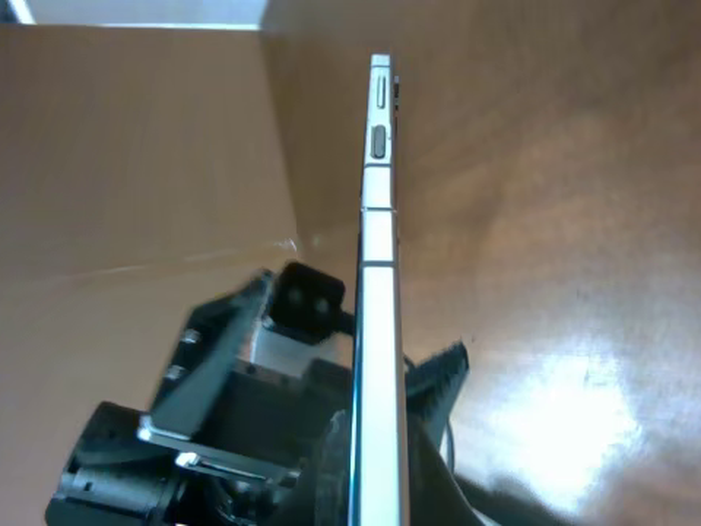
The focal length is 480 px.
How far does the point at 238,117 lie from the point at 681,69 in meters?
0.783

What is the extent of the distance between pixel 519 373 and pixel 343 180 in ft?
1.228

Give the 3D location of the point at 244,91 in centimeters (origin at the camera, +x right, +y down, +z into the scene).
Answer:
(-19.7, -32.2, 90.4)

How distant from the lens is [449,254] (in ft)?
1.497

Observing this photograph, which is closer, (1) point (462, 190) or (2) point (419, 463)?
(2) point (419, 463)

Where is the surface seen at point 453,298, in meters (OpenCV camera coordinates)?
(0.102, 0.035, 0.464)

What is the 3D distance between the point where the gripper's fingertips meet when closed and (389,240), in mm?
39

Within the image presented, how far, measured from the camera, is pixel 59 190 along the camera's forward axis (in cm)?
79.7

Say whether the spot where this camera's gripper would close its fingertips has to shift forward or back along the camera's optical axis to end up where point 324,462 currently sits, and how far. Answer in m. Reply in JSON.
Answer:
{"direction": "back", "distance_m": 0.024}

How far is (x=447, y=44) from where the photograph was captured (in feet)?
1.334

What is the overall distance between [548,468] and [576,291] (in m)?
0.159

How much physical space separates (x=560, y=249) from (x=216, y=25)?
80.4 cm

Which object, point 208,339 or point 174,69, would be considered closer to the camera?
point 208,339

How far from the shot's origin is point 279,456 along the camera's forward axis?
0.746 ft

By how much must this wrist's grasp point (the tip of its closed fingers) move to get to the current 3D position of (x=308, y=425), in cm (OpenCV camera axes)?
(-2.8, 5.0, 15.3)

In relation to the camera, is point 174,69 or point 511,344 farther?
point 174,69

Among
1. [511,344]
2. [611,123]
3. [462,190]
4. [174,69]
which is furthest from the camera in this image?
[174,69]

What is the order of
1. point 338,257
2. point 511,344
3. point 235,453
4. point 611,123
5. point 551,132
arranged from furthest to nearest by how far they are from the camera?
1. point 338,257
2. point 511,344
3. point 551,132
4. point 611,123
5. point 235,453

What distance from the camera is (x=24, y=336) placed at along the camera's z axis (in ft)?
2.511

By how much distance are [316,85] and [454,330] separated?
432 millimetres

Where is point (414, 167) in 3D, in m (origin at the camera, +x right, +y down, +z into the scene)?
(0.067, -0.100, 0.491)

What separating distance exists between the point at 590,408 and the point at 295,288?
0.735 ft

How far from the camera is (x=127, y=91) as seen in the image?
84.2 centimetres

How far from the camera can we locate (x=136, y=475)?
27.1 cm

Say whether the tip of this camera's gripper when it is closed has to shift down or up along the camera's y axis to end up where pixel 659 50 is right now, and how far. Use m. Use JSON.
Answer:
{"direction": "up", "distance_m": 0.149}

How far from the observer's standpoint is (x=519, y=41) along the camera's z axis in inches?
13.02

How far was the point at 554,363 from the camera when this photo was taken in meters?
0.351
